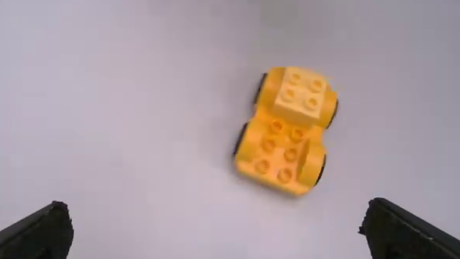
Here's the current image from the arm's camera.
Q1. Work out how far left or right the car @ (x=282, y=136) is from the claw. In centimeters, please.
A1. 4.5 centimeters to the right

Q2. What's the remaining forward stroke to the car @ (x=282, y=136), in centimeters?
A2. 11.3 centimeters

